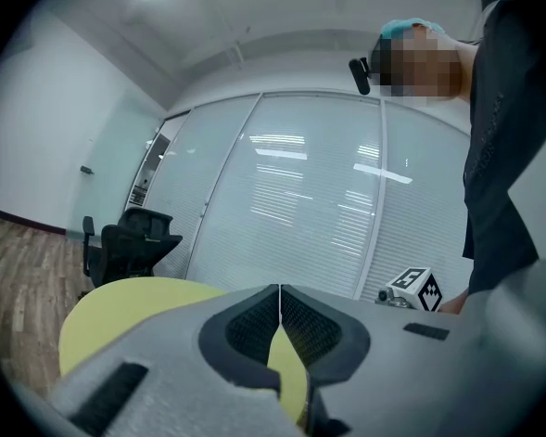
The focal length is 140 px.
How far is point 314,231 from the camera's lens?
29.66 inches

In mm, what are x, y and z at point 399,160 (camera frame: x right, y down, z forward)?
(805, -370, 667)

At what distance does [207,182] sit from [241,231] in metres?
0.538

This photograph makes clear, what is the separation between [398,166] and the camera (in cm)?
66.5

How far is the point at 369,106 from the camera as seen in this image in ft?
2.614

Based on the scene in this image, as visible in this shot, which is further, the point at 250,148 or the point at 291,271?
the point at 250,148

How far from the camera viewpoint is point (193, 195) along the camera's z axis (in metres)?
1.096

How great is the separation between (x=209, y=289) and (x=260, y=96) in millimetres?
1697

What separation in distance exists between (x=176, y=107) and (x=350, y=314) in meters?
3.267

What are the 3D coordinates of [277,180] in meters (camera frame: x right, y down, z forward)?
(0.029, -0.247, 0.886)

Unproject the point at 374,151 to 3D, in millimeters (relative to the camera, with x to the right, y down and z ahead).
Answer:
(652, -435, 731)

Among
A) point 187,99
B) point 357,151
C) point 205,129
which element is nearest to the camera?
point 357,151

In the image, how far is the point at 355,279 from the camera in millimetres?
636

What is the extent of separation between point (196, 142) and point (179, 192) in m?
0.570

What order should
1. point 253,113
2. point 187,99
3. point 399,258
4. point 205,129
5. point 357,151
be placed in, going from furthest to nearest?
point 187,99 > point 205,129 > point 253,113 > point 357,151 > point 399,258

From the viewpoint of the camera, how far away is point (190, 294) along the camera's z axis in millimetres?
586

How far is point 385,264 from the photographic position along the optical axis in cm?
60.2

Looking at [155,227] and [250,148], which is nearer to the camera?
[155,227]

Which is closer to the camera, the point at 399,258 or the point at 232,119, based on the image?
the point at 399,258

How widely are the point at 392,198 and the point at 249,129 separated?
1.177 m

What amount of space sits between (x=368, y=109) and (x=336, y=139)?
458 millimetres

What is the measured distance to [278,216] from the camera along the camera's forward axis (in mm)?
834

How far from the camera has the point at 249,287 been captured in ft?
2.616
